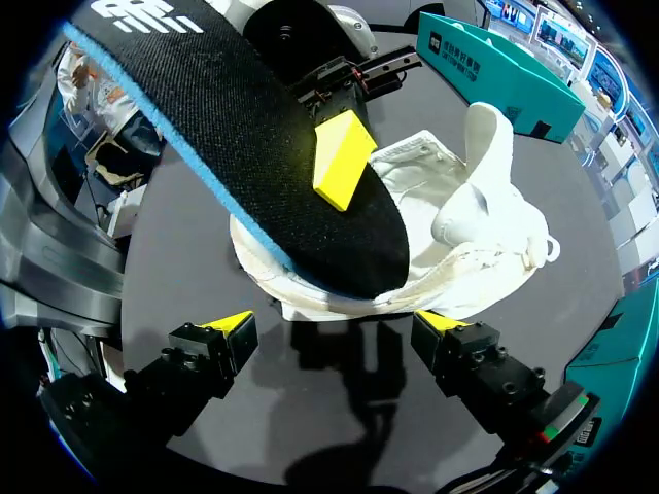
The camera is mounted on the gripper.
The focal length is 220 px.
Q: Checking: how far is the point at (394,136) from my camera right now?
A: ~10.6 inches
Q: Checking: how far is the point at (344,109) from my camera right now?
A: ~3.5 inches
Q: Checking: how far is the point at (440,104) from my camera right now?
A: ~11.8 inches
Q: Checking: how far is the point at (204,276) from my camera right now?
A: ~8.2 inches
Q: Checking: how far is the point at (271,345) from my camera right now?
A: ~7.0 inches
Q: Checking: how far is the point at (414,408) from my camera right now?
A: ~5.7 inches
